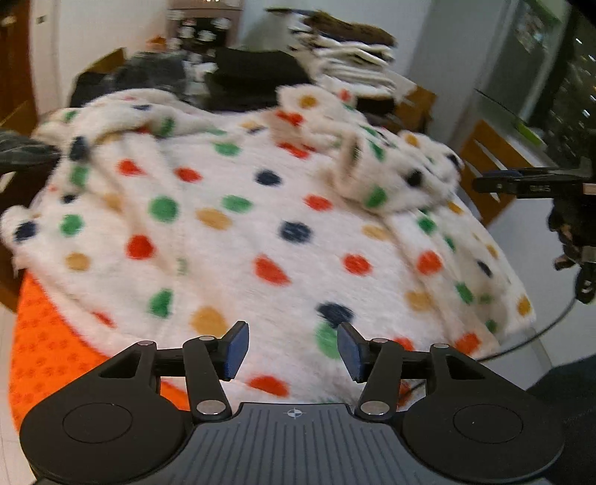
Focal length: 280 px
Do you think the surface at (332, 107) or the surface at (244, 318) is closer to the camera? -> surface at (244, 318)
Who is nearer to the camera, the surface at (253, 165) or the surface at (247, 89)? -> surface at (253, 165)
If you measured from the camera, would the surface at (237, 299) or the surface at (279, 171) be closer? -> surface at (237, 299)
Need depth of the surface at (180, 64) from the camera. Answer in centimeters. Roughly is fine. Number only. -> 40
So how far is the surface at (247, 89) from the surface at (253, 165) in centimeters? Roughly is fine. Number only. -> 28
